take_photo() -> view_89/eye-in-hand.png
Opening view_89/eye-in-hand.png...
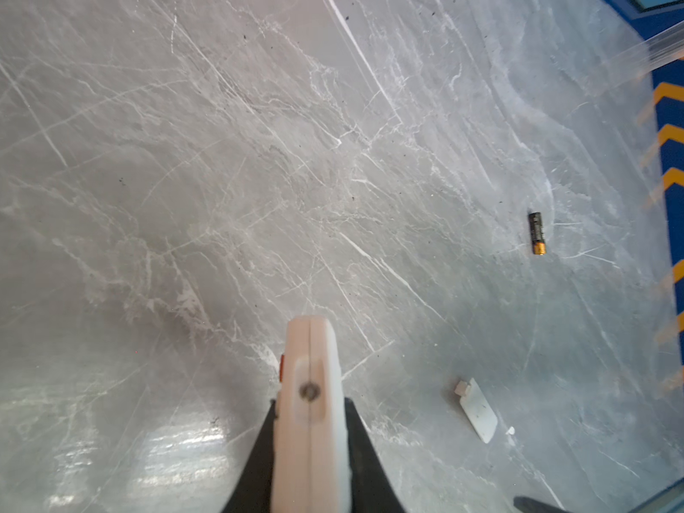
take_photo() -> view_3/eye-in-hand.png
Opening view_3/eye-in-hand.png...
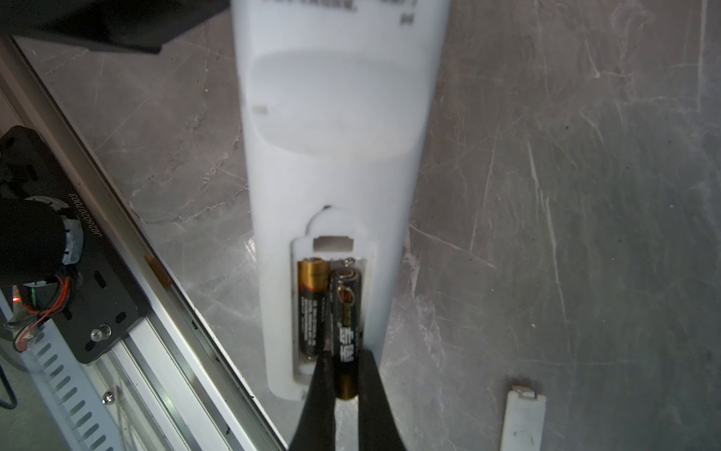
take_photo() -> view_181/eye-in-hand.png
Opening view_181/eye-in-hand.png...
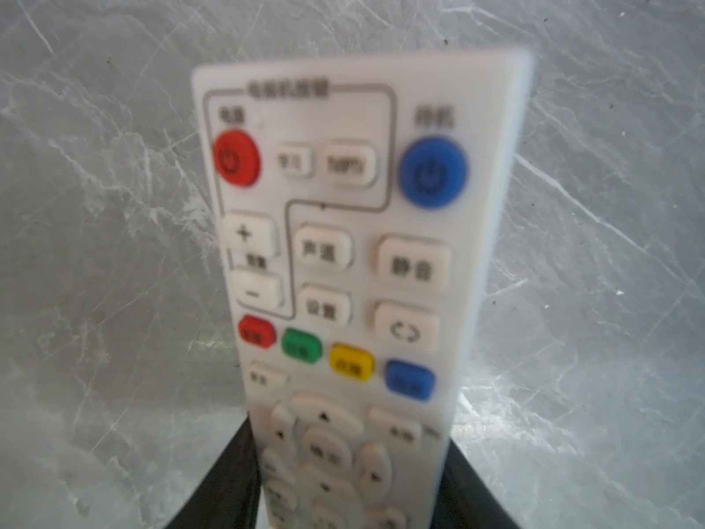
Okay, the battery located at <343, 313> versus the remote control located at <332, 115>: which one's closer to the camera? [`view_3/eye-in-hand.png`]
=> The remote control is closer.
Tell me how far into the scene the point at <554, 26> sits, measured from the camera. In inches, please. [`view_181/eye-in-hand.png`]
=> The point at <554, 26> sits about 5.5 inches away.
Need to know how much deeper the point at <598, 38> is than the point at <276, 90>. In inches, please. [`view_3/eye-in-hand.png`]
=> Depth difference is 5.2 inches.
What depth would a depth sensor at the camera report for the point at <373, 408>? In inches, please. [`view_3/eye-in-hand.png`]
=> Looks like 2.7 inches.
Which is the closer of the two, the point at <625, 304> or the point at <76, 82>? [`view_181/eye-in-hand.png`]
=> Closer: the point at <76, 82>
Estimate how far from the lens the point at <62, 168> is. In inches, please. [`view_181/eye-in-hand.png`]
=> The camera is 4.9 inches from the point at <62, 168>.
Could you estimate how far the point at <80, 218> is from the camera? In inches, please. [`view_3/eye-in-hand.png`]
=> It's about 8.3 inches away.
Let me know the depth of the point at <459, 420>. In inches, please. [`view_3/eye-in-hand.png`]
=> Maybe 7.6 inches.
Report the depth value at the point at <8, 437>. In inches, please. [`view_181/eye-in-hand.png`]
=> It's roughly 5.0 inches from the lens.
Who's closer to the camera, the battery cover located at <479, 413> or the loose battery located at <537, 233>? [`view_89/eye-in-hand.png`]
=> The battery cover is closer.
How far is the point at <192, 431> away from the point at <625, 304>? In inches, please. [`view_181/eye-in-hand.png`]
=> Best guess: 8.2 inches.
